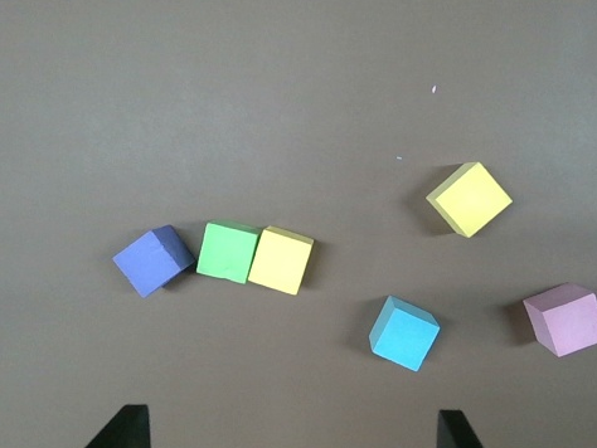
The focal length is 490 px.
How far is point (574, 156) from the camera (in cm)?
59.6
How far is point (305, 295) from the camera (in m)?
0.633
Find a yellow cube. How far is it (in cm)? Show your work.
Position in the image: (470, 199)
Edge pixels: (445, 220), (492, 179)
Size in the image = √((492 - 445)² + (220 - 179)²) = 62 px
Actual size ≈ 6.9 cm
Depth = focal length · actual size / size in the image = 490 · 6.9 / 62 = 54.5 cm
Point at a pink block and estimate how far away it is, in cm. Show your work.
Position in the image: (566, 316)
Edge pixels: (555, 288), (577, 348)
Size in the image = √((577 - 555)² + (348 - 288)²) = 64 px
Actual size ≈ 7.6 cm
Depth = focal length · actual size / size in the image = 490 · 7.6 / 64 = 58.2 cm
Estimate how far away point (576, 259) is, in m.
0.615
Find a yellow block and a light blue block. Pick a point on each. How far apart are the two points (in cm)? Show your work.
Yellow block: pixel (284, 251), depth ≈ 56.5 cm
Light blue block: pixel (403, 332), depth ≈ 57.4 cm
Gap in the image plane ≈ 17.0 cm
Depth gap = 57.4 - 56.5 = 0.9 cm
Straight-line distance = √(gap in the image plane² + depth gap²) = √(17.0² + 0.9²) = 17.0 cm
